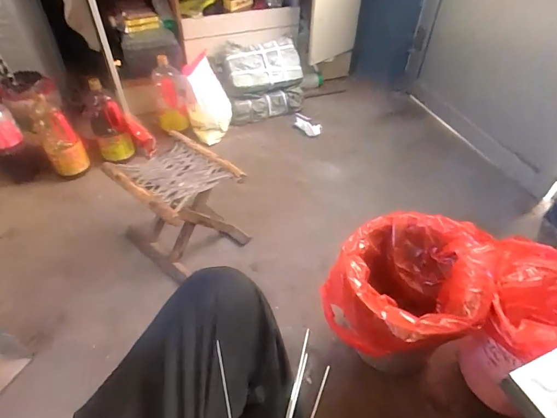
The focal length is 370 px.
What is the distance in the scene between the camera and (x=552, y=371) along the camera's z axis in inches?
12.97

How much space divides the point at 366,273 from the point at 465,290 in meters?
0.171

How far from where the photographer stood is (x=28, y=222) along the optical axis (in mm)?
1085

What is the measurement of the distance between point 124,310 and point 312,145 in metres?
0.868

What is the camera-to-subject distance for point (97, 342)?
85.4cm

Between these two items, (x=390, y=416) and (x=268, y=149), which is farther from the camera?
(x=268, y=149)

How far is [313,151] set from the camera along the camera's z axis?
4.561ft

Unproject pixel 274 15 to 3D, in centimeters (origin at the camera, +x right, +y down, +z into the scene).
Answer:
(-1.6, -75.9, 146.3)

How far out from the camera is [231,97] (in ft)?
4.719

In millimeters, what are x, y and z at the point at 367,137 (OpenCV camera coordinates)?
(344, -277, 1448)

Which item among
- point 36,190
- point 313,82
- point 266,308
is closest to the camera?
point 266,308

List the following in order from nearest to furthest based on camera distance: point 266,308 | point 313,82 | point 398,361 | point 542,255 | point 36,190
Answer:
point 266,308 → point 542,255 → point 398,361 → point 36,190 → point 313,82

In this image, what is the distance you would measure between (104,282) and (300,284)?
0.503 m

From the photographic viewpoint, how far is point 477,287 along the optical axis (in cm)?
65.4

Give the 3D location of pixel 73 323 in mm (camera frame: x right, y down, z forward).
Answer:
(-481, 268, 878)

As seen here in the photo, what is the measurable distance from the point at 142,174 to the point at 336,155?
2.399ft

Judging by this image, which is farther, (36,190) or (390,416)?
(36,190)

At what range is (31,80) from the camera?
3.756 ft

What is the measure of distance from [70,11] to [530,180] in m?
1.565

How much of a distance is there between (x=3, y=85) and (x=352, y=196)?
3.702 feet

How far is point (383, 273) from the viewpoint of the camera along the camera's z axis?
813 millimetres

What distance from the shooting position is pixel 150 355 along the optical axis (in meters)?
0.416

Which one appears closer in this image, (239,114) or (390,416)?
(390,416)
